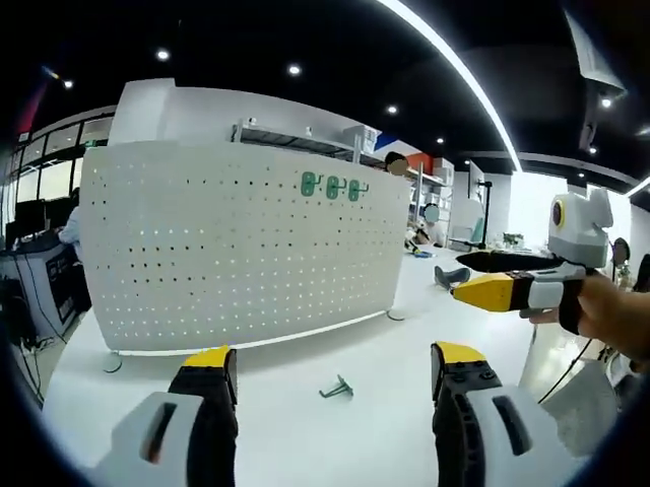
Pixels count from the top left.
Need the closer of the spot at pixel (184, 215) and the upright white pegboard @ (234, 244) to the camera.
the spot at pixel (184, 215)
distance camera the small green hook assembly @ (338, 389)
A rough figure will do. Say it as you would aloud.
twenty-nine centimetres
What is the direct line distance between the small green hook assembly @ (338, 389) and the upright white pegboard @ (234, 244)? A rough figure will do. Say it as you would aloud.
twenty-nine centimetres
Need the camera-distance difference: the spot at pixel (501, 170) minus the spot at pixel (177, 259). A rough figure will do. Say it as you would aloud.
three hundred eighty-three centimetres
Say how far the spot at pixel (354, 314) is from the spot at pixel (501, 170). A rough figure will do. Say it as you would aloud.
six hundred eighteen centimetres
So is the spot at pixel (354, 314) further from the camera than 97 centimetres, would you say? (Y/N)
N
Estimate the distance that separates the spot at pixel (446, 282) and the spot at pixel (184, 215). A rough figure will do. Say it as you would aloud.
eighty-seven centimetres
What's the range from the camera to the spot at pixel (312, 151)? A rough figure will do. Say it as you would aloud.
two hundred eighty-seven centimetres
